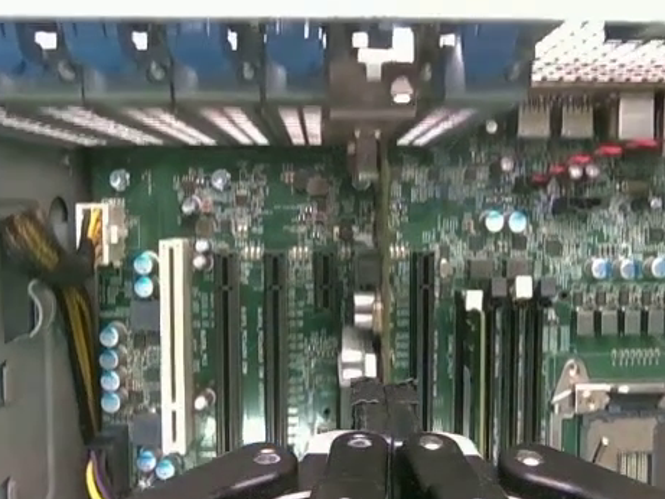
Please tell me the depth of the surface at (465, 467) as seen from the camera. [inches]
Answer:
About 4.0 inches.
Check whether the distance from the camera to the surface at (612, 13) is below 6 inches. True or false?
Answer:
True.
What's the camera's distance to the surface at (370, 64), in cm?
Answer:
About 12.7 centimetres.
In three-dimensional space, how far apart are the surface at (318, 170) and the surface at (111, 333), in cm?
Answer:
About 10.7 centimetres.
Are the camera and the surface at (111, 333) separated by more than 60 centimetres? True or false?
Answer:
False.
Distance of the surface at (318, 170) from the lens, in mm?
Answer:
About 237 millimetres.
